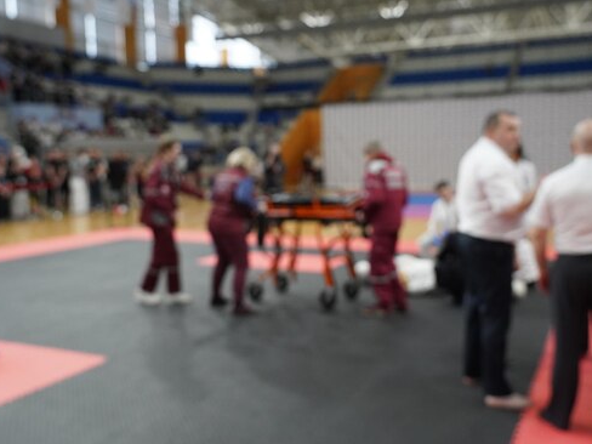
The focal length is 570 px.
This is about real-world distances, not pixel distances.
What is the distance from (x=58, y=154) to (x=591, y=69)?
20.0m

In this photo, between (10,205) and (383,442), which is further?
(10,205)

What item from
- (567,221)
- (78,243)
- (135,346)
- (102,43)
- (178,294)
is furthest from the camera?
(102,43)

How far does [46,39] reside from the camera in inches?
870

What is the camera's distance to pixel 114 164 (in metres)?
13.6

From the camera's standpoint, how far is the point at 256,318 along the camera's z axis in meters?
4.87

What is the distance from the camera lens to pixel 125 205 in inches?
552

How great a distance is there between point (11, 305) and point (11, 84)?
14.5 meters

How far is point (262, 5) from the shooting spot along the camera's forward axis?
18820 mm

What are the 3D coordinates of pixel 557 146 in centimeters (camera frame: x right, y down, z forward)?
(674, -196, 1446)

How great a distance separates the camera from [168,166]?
17.1 feet

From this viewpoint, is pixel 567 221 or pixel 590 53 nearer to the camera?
pixel 567 221

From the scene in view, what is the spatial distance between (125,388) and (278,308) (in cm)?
191

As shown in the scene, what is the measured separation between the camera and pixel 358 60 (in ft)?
88.3

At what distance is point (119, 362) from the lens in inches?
154

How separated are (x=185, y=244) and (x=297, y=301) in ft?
13.2

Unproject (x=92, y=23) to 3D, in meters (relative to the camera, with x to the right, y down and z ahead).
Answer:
(-8.83, -8.62, 24.72)

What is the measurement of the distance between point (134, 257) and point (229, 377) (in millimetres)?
4792

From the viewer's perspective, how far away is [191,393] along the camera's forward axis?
3.34m

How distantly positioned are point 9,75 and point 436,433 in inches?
724

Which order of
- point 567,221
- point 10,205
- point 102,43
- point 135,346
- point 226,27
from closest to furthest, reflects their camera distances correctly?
1. point 567,221
2. point 135,346
3. point 10,205
4. point 226,27
5. point 102,43

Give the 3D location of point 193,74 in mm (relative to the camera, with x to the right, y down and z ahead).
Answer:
(-5091, -7331, 28205)

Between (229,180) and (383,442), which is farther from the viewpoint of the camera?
(229,180)
